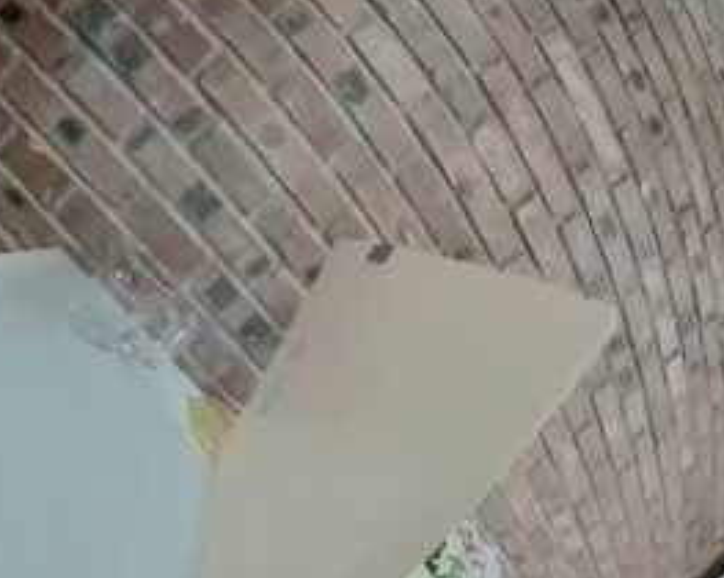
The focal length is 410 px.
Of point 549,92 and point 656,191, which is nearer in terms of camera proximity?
point 549,92

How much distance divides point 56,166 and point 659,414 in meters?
1.12

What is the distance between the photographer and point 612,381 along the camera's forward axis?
28.45 inches

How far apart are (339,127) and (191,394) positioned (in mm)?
387

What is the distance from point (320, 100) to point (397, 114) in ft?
0.32

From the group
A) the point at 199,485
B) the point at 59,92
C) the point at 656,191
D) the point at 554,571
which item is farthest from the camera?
the point at 554,571

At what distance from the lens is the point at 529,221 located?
0.63 metres

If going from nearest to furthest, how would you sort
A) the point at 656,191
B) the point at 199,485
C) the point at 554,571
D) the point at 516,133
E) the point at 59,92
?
the point at 199,485
the point at 59,92
the point at 516,133
the point at 656,191
the point at 554,571

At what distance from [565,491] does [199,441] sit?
73.1cm

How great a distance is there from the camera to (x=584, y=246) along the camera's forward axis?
25.91 inches

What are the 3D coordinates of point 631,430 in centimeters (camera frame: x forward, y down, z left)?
(76.2, 25.1, -56.4)

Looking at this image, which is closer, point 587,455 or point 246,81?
point 246,81

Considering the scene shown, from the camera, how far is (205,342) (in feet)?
1.77

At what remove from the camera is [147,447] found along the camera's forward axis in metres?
0.33

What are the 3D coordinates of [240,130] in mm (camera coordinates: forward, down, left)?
(518, -199, 141)

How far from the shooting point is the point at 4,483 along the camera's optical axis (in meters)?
0.17

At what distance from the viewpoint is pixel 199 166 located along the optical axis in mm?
511

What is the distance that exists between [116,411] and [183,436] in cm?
9.2

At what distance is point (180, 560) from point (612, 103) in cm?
82.0

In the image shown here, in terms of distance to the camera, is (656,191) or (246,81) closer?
(246,81)

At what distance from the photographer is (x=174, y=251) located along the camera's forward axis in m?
0.52

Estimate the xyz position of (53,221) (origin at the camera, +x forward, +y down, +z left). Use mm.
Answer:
(470, -112, 380)

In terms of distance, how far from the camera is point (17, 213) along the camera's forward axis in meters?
0.46
